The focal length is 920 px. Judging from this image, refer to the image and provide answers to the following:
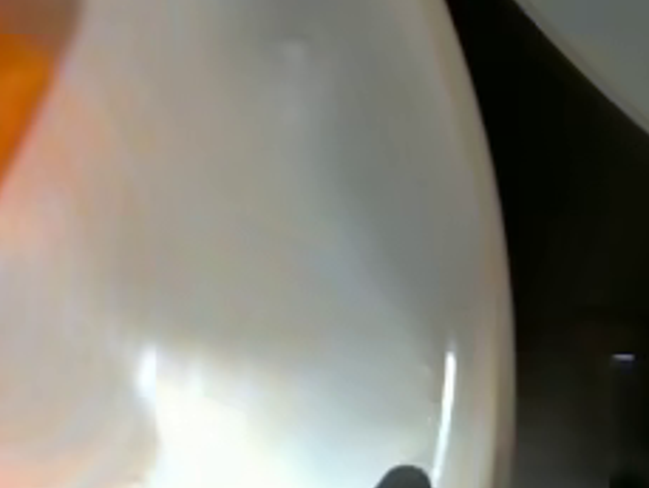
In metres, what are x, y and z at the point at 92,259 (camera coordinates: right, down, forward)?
(-0.031, 0.002, 0.138)

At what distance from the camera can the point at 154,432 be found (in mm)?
139

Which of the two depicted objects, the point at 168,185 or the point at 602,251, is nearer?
the point at 602,251

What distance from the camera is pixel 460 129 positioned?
0.101m

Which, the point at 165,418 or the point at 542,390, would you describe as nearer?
the point at 542,390

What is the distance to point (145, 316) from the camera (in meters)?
0.135

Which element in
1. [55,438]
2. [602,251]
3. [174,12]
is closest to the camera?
[602,251]

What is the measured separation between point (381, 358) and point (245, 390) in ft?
0.072

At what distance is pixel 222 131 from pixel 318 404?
3.7cm

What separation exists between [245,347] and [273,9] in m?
0.044

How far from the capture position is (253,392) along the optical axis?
0.129 meters

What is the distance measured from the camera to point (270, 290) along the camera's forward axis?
0.123 m

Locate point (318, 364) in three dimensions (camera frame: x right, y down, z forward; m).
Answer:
(0.000, 0.015, 0.122)

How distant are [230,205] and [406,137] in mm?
28

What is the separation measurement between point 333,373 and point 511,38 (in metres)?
0.048

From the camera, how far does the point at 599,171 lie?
9.8cm

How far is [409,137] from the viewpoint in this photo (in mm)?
106

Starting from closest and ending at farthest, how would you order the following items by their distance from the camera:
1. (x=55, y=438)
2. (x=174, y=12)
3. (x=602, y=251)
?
1. (x=602, y=251)
2. (x=174, y=12)
3. (x=55, y=438)

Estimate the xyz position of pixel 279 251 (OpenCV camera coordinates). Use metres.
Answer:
(-0.005, 0.001, 0.121)

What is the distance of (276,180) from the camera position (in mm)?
119

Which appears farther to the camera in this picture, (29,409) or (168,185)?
(29,409)

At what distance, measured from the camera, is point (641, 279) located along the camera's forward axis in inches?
3.86
